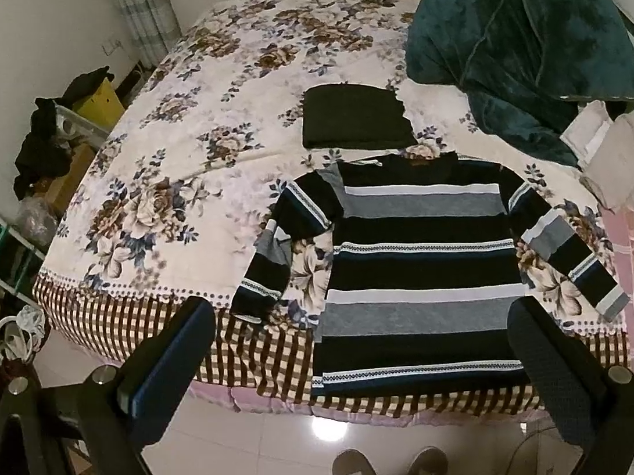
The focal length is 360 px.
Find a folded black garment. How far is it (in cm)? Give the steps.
Location: (354, 117)
Endpoints: (303, 117), (405, 117)
Span in the image = 405 − 303 = 102 px
True span ≈ 30.5 cm
Depth = focal length × true span ÷ span in the image = 360 × 30.5 ÷ 102 = 107.6 cm
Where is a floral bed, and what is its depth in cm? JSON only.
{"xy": [171, 125], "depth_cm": 109.5}
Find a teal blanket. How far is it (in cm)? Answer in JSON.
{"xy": [526, 50], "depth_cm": 101.1}
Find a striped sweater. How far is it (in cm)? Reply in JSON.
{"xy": [415, 265], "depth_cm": 79.2}
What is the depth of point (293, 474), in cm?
94.1
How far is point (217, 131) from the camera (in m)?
1.064
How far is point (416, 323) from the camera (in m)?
0.717
